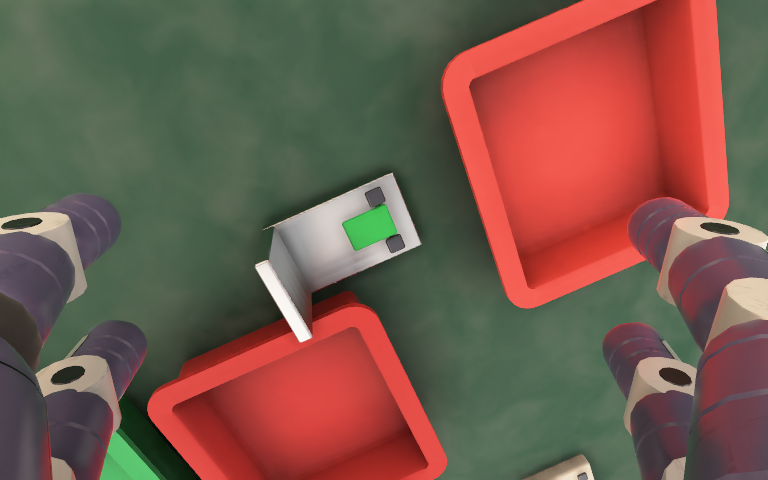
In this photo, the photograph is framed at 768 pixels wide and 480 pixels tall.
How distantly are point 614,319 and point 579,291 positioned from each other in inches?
1.64

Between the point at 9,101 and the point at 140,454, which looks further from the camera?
the point at 140,454

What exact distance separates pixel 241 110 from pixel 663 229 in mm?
203

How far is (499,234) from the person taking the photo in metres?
0.251

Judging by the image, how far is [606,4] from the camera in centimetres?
21.5

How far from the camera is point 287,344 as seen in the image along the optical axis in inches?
10.05

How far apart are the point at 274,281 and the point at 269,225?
5.1cm

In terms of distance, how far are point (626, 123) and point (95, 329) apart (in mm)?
304

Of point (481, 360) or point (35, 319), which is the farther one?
point (481, 360)

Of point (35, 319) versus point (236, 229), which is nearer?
point (35, 319)

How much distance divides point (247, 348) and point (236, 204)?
0.081 m

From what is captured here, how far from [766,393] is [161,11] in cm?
26.2

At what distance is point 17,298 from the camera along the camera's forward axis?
11.3 cm

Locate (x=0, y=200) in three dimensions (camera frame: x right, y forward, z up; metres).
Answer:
(-0.201, 0.241, 0.021)

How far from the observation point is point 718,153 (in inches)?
10.02

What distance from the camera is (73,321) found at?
0.893 ft

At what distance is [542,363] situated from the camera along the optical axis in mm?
343

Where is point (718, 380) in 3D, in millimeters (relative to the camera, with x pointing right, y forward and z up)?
(63, 87, -26)

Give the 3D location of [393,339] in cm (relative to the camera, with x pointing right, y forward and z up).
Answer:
(0.6, 31.4, -6.8)

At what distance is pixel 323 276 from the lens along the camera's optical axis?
27.9 centimetres

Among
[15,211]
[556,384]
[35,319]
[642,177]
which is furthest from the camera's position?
[556,384]

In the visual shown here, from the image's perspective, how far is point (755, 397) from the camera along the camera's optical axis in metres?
0.076

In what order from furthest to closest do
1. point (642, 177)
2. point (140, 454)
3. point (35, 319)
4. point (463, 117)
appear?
point (642, 177)
point (140, 454)
point (463, 117)
point (35, 319)
